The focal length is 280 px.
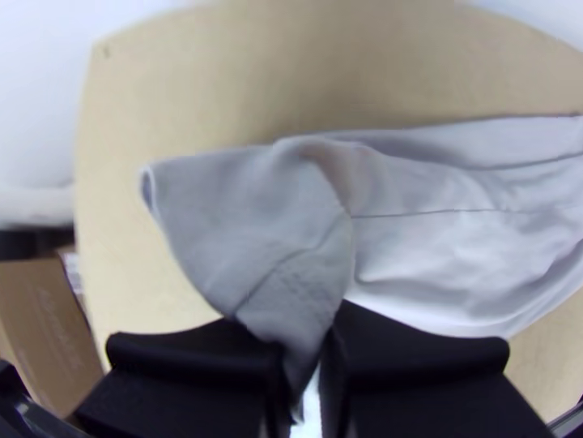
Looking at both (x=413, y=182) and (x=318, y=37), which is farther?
(x=318, y=37)

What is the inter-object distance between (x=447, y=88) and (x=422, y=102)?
3.6 cm

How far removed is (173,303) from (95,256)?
7.7 cm

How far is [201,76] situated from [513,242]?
0.954 ft

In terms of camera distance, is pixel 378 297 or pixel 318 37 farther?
pixel 318 37

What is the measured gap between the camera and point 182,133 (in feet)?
0.617

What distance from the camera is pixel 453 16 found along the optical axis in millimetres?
210

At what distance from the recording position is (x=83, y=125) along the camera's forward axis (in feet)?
0.614

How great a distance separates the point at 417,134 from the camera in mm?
180

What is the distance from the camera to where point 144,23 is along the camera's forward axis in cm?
19.8

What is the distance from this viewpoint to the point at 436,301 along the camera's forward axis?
17.9cm

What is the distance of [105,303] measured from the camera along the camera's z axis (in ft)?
0.577

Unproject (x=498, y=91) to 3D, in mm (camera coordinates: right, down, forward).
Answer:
(206, -131, 202)

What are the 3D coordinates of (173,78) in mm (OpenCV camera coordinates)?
(-97, -114, 192)

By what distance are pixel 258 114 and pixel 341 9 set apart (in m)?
0.138

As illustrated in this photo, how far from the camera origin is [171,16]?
0.651 feet

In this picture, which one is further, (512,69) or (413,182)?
(512,69)

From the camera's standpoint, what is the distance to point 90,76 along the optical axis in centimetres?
19.1

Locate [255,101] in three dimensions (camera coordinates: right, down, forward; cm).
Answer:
(-2.7, -8.6, 19.2)

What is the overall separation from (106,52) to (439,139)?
31.2 centimetres

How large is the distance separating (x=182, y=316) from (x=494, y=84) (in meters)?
0.347
